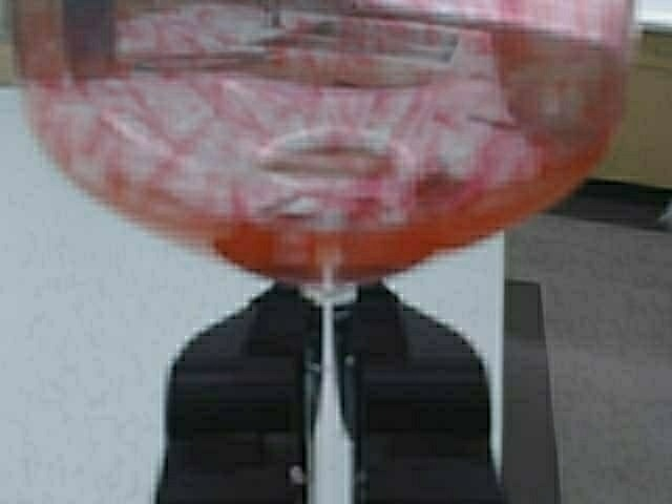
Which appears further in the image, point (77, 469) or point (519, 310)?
point (519, 310)

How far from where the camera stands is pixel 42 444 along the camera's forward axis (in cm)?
32.3

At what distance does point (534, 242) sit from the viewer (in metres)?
2.741

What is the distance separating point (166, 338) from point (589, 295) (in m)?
2.180

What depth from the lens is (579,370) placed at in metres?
1.963

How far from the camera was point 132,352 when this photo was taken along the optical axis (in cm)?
39.2

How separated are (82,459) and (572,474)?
1.475 meters

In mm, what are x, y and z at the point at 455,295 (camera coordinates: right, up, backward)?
(78, -16, -467)

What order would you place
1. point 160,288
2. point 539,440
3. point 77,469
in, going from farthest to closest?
point 539,440 → point 160,288 → point 77,469

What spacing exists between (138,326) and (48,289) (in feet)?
0.254

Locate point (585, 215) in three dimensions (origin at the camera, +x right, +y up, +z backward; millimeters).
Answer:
(1069, 240, -3012)

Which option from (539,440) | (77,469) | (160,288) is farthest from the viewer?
(539,440)

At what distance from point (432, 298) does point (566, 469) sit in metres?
1.298

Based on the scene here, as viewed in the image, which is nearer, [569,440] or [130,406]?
[130,406]

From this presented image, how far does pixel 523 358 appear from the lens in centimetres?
199.1

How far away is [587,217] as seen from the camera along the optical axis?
9.806 feet

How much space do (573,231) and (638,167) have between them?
1.781ft

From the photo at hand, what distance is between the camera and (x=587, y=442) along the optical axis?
1.684 m

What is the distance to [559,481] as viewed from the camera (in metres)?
1.557

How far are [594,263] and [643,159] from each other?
78.6cm

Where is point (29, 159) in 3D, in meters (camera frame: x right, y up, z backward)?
(-0.296, 0.108, -0.665)

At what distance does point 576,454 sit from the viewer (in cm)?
164.3

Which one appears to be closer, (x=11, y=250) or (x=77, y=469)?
(x=77, y=469)
